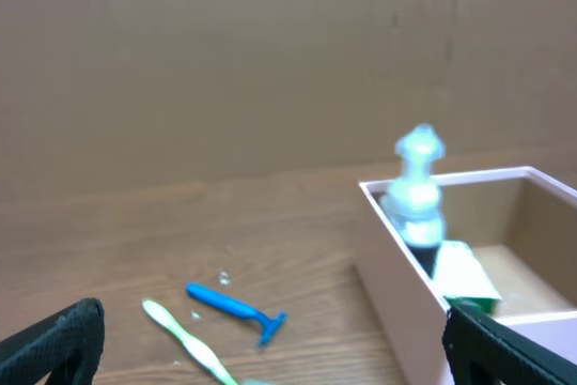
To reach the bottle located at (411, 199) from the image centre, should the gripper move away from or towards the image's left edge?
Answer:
away from
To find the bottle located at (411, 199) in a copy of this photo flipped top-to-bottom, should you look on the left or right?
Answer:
right
